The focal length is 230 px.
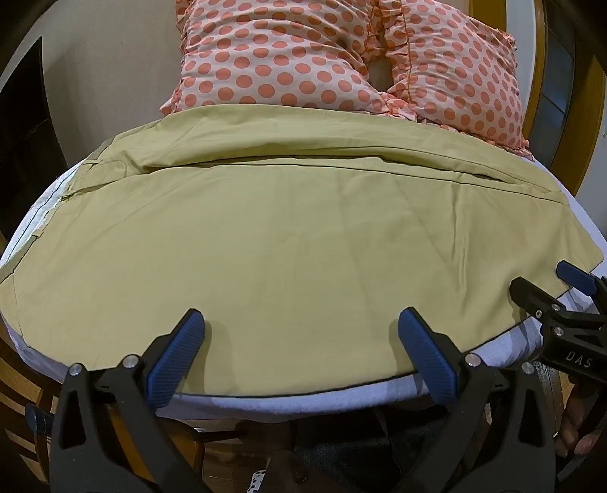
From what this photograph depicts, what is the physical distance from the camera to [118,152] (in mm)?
227

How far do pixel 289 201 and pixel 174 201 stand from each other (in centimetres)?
10.5

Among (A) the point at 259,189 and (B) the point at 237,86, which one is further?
(B) the point at 237,86

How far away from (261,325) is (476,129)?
566 millimetres

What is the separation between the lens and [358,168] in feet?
0.72

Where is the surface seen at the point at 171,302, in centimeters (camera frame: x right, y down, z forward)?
(-7.8, 3.2, 12.0)

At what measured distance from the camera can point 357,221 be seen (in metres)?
0.17

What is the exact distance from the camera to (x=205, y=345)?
4.10 inches

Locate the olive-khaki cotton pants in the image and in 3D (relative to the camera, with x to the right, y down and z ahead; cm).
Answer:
(288, 235), at (-1.0, -0.9, 15.7)

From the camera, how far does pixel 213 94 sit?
0.33 metres

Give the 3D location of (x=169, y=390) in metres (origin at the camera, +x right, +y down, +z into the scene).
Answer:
(-0.050, 0.054, 0.065)

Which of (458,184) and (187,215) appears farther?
(458,184)

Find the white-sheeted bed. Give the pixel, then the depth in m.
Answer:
(304, 402), 0.088 m

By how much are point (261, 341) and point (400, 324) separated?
6.9 centimetres

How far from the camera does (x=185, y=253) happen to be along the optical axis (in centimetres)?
14.6

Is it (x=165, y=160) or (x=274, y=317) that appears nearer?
(x=274, y=317)

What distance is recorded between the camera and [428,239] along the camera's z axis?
6.10 inches

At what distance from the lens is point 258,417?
0.09 meters

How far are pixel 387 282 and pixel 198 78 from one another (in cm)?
45.6
